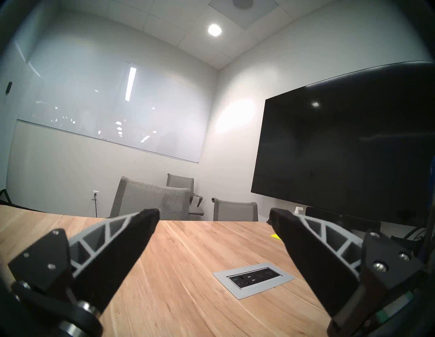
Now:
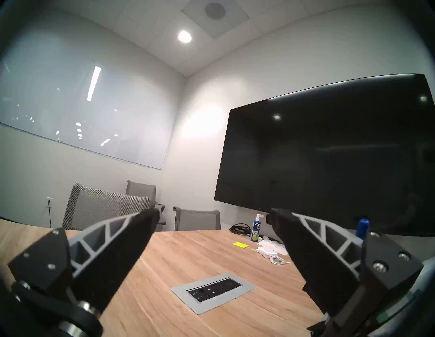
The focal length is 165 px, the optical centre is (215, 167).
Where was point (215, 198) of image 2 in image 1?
[252, 190]
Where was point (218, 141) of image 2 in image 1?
[253, 133]
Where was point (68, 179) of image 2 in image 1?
[114, 173]
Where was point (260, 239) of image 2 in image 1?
hidden
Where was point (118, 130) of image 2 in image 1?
[156, 127]
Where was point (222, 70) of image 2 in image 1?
[254, 59]
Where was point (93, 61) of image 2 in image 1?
[128, 62]
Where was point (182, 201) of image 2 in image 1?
[219, 193]
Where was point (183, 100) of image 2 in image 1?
[217, 94]
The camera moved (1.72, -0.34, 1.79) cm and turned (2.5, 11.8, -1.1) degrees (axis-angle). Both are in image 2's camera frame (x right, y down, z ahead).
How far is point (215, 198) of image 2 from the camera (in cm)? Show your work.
Same point in image 1: (252, 190)
Lens distortion: small
With the camera's turn undone = (252, 190) rotated by (-2.5, -11.8, 1.1) degrees = (217, 197)
Disparity in x = 217 − 215 = 2 px, too small to triangulate
Estimated depth ≈ 154.8 cm
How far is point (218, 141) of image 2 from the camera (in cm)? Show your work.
Same point in image 1: (253, 133)
Lens distortion: small
With the camera's turn undone = (253, 133) rotated by (-2.5, -11.8, 1.1) degrees = (219, 142)
Disparity in x = 219 − 218 = 1 px, too small to triangulate
Estimated depth ≈ 191.4 cm
